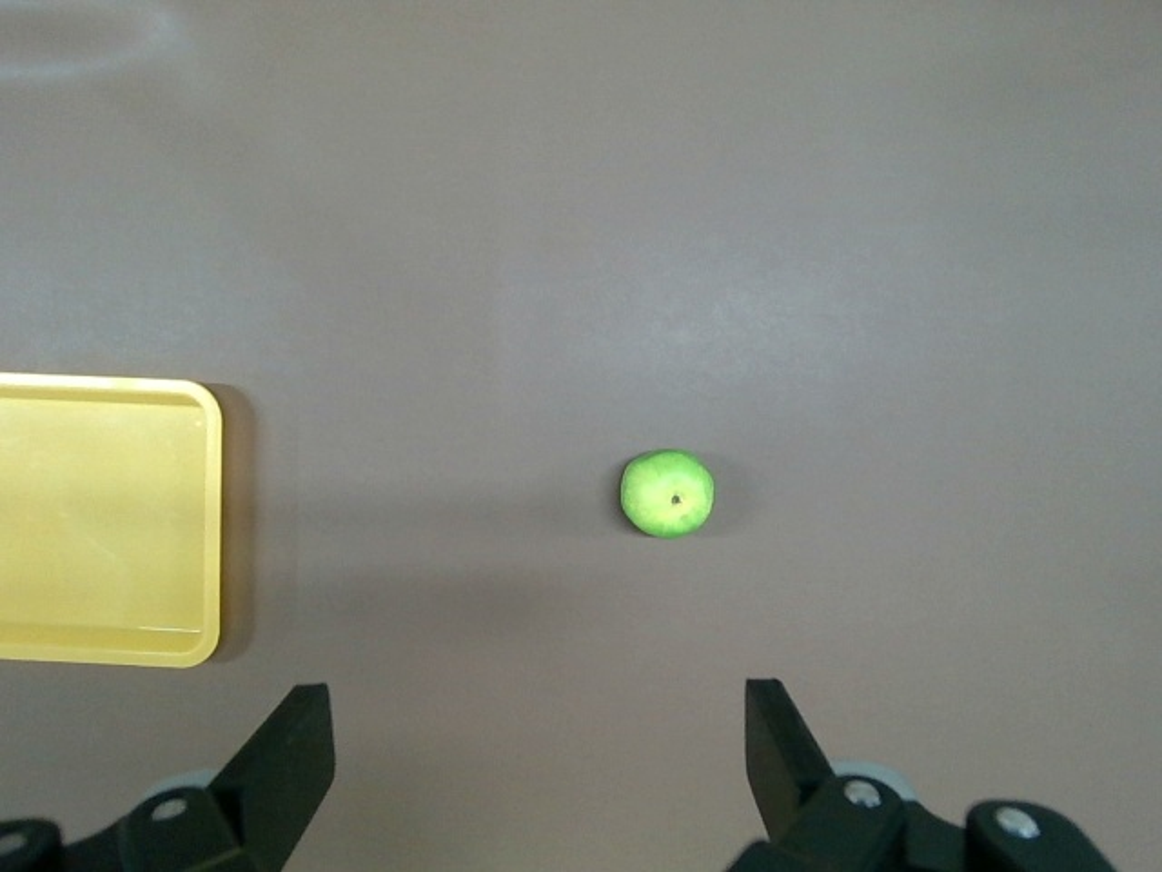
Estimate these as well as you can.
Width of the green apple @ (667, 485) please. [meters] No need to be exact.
0.07

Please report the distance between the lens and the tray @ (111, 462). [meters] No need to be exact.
0.66

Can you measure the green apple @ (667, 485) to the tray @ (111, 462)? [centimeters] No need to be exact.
52

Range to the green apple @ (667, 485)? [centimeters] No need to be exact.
57

